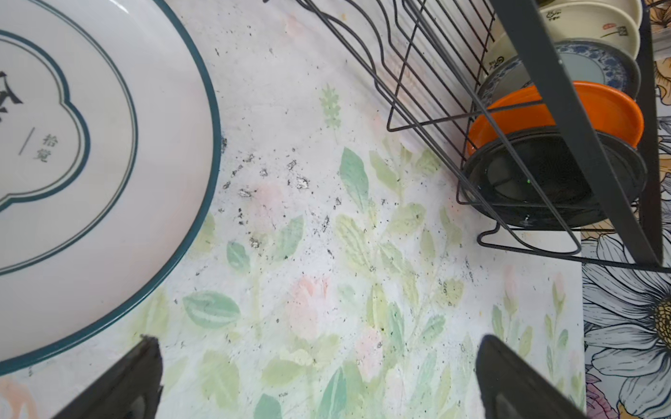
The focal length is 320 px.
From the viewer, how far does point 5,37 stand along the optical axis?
0.121m

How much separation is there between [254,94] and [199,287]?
4.94 inches

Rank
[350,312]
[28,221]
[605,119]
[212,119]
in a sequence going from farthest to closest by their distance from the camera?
[605,119] → [350,312] → [212,119] → [28,221]

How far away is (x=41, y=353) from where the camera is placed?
0.119 meters

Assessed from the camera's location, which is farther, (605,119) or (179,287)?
(605,119)

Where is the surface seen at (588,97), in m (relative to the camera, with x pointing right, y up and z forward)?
(0.230, 0.097, 0.294)

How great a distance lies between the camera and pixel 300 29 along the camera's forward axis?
0.246 m

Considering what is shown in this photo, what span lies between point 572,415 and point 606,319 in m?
0.792

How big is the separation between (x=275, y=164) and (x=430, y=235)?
0.194 meters

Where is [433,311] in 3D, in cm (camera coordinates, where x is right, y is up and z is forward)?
(10.0, -9.6, 34.7)

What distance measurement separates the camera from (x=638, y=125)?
11.83 inches

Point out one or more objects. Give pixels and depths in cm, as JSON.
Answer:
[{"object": "matching plate", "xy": [24, 121], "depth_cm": 12.6}]

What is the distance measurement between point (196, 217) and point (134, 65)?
0.077m

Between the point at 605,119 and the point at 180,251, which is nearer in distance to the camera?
the point at 180,251

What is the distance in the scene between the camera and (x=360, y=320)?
0.282 meters

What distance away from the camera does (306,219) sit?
247mm

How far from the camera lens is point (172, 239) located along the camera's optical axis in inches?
5.99

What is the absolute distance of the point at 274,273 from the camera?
22.9cm
